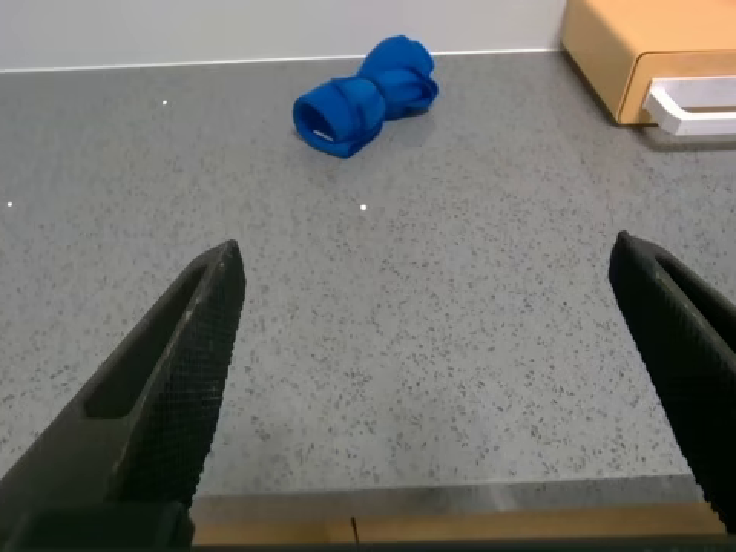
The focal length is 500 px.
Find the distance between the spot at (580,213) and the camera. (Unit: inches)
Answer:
Depth: 16 in.
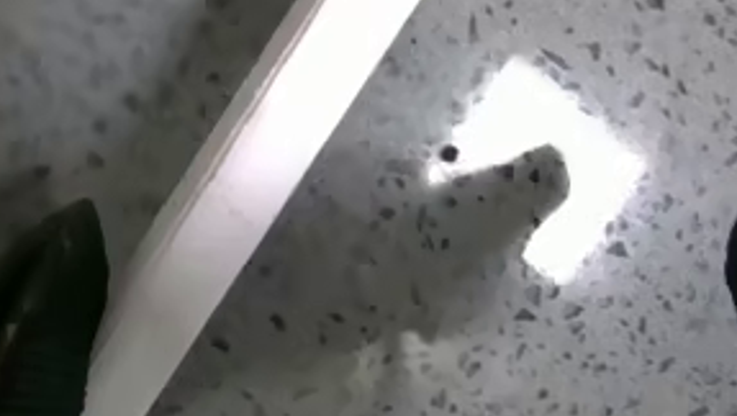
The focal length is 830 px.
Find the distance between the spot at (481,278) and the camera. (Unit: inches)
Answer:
Depth: 6 in.
